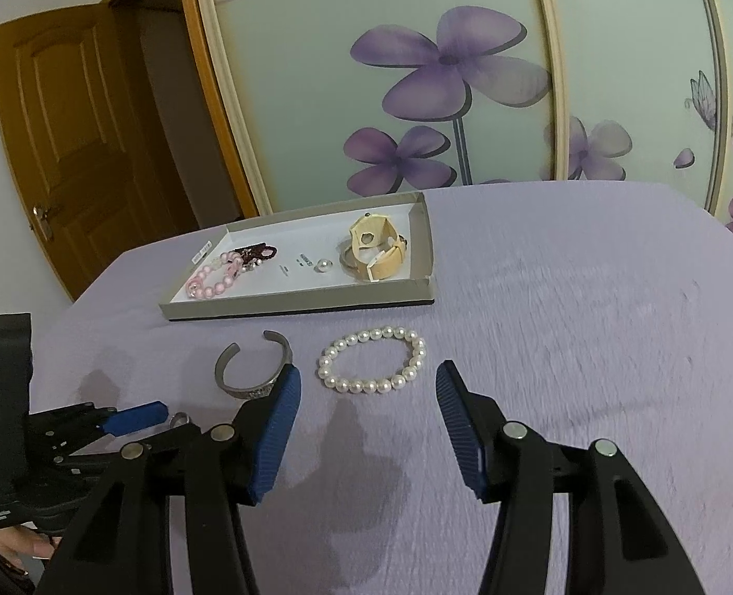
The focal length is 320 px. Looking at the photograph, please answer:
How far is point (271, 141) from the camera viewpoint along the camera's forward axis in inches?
29.05

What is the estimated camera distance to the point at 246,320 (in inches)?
11.62

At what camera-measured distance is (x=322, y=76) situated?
0.624m

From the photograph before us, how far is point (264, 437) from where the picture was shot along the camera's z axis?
0.079 m

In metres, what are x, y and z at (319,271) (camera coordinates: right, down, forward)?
(-0.050, -0.027, 0.336)

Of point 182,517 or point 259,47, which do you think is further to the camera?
point 259,47

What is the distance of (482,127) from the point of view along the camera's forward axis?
666 mm

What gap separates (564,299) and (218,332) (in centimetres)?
31.6

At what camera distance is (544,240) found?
303 millimetres

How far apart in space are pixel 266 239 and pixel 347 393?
0.954 feet

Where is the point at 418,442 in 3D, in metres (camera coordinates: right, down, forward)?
(0.030, 0.085, 0.172)

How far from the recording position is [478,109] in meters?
0.638

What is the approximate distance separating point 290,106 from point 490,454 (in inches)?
32.30

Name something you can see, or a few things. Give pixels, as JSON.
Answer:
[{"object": "brown wooden door", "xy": [73, 148]}, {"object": "pearl bracelet", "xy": [354, 385]}]

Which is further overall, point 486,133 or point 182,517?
point 486,133

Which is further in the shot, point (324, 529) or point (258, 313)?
point (258, 313)

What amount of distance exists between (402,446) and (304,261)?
24.5 centimetres

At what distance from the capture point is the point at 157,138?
1428 millimetres
